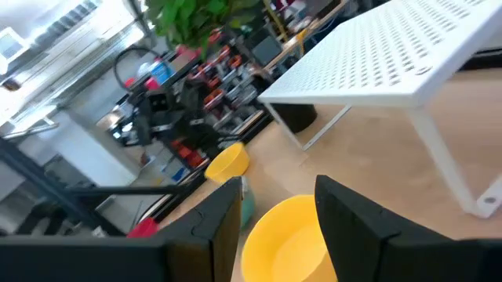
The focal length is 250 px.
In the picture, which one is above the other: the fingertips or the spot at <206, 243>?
the fingertips

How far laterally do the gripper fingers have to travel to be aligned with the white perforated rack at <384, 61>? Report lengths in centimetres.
10.7 cm right

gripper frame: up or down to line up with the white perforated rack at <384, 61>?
up

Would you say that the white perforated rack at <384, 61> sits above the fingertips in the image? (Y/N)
Y

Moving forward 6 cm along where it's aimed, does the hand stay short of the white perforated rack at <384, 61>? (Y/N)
Y

